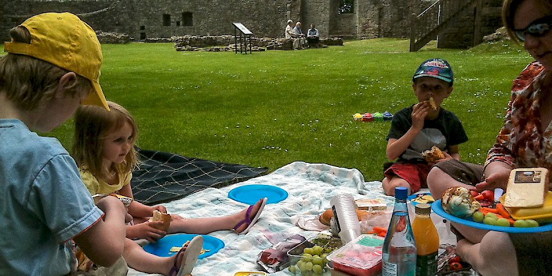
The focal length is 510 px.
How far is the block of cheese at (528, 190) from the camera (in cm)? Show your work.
Edges: (506, 188), (547, 188)
Real size ≈ 17.6 cm
Size in the image = 547 - 506 = 41 px
Depth = focal length × real size / size in the image = 510 × 17.6 / 41 = 218.9 cm
